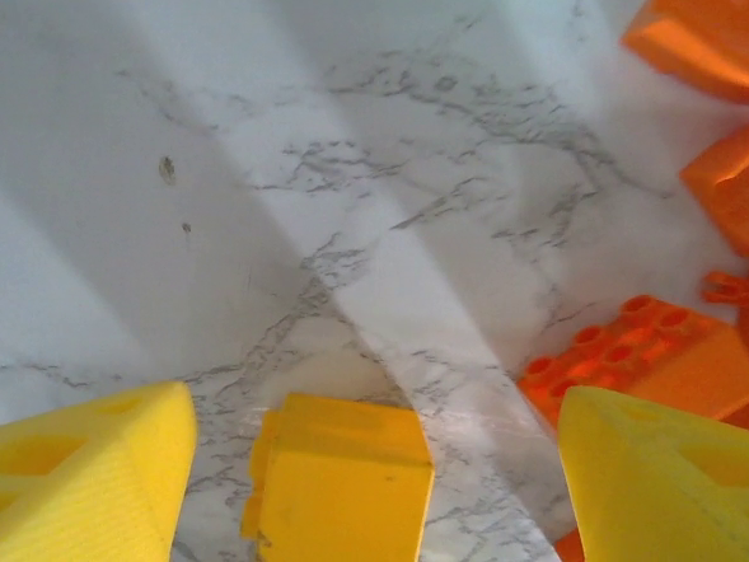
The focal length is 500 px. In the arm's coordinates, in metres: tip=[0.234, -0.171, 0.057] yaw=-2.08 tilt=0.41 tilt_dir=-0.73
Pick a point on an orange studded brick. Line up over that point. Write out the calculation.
Orange studded brick: pixel (641, 359)
Going straight down, the gripper lands at: (362, 339)
Offset right in the picture: about 0.065 m
Offset up in the picture: about 0.002 m
Picture right, in the arm's axes = (cos(yaw), sin(yaw)) = (cos(-2.08), sin(-2.08)) = (-0.487, -0.873)
Picture up, in the arm's axes = (-sin(yaw), cos(yaw)) = (0.873, -0.487)
Move = offset right * picture right + offset up * picture up = 0.065 * (-0.487, -0.873) + 0.002 * (0.873, -0.487) = (-0.030, -0.058) m
New position = tip + move = (0.234, -0.171) + (-0.030, -0.058) = (0.204, -0.229) m
Distance to move = sqrt((-0.030)^2 + (-0.058)^2) = 0.065 m
Lined up already (within 0.02 m)? 0.065 >= 0.02, so no
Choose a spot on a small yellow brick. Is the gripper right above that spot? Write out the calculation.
Small yellow brick: pixel (338, 479)
Going straight down, the gripper lands at: (362, 339)
Offset right in the picture: about -0.007 m
Offset up in the picture: about -0.024 m
Picture right, in the arm's axes = (cos(yaw), sin(yaw)) = (cos(-2.08), sin(-2.08)) = (-0.487, -0.873)
Picture up, in the arm's axes = (-sin(yaw), cos(yaw)) = (0.873, -0.487)
Move = offset right * picture right + offset up * picture up = -0.007 * (-0.487, -0.873) + (-0.024) * (0.873, -0.487) = (-0.018, 0.018) m
New position = tip + move = (0.234, -0.171) + (-0.018, 0.018) = (0.216, -0.153) m
Distance to move = sqrt((-0.018)^2 + 0.018^2) = 0.025 m
Lined up (within 0.02 m)? 0.025 >= 0.02, so no
